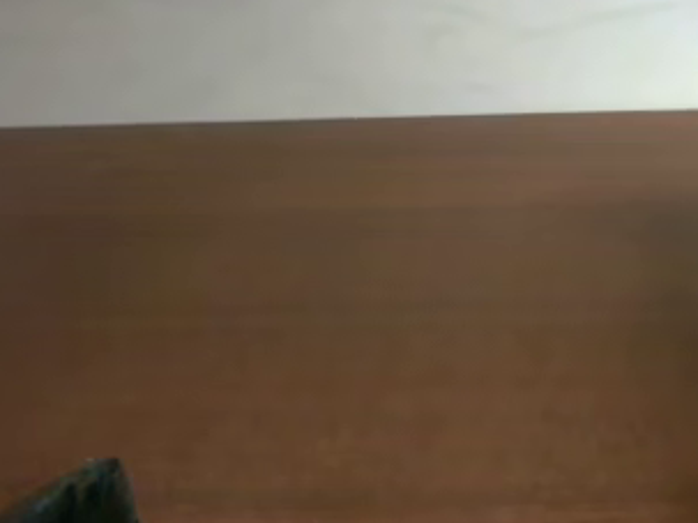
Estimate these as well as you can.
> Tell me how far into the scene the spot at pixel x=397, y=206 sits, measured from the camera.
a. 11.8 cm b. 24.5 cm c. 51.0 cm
c
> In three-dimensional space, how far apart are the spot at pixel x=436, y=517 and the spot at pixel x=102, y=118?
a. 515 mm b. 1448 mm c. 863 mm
a
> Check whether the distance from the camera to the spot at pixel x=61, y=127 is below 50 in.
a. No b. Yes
b
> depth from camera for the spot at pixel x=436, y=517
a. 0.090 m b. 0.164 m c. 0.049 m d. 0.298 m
d
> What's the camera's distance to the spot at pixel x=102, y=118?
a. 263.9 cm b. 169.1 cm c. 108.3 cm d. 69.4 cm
d
